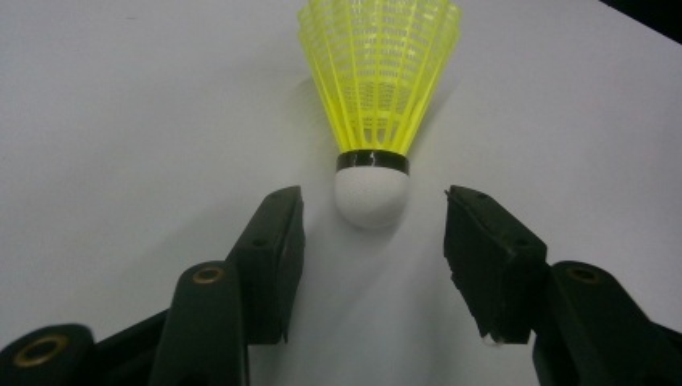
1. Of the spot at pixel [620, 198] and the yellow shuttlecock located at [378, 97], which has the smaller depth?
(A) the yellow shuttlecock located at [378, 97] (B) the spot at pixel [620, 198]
(A)
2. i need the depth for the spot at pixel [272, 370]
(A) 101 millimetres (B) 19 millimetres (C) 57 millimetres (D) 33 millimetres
(A)
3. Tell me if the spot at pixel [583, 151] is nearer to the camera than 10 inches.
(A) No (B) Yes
(B)
